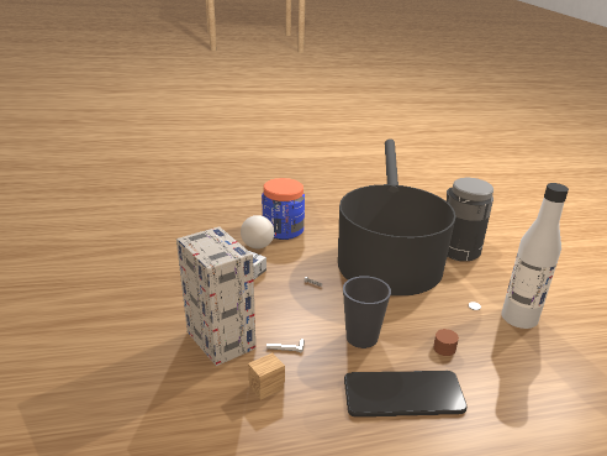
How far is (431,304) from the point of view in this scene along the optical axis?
2.916 feet

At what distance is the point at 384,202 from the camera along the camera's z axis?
3.406 feet

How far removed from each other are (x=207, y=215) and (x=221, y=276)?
46.3cm

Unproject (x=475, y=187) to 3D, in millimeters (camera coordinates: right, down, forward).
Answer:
(307, -73, 964)

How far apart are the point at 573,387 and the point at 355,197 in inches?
19.09

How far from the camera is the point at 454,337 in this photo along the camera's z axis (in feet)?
2.554

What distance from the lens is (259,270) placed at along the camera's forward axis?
3.113 ft

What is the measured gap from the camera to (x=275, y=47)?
2594mm

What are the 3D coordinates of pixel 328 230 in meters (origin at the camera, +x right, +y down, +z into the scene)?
(0.051, 0.005, 1.102)

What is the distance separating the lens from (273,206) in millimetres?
1029

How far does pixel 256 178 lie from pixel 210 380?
65.8cm

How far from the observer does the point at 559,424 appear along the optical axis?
0.665 m

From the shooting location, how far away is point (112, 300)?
0.886 metres

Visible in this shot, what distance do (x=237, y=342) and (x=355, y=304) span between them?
172 mm

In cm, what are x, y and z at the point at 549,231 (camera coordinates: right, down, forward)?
(35.5, 0.5, 76.5)

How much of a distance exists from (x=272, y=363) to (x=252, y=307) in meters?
0.086

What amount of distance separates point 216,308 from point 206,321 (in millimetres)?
35

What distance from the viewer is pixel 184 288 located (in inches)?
30.43

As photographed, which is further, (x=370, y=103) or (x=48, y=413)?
(x=370, y=103)
